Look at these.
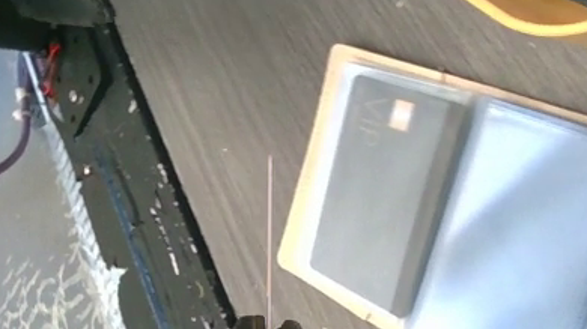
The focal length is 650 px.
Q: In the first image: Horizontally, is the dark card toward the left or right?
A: Right.
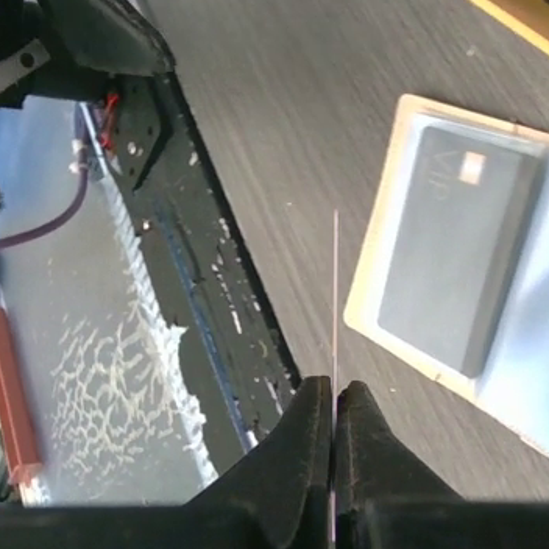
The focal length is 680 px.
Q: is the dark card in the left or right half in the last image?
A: Right.
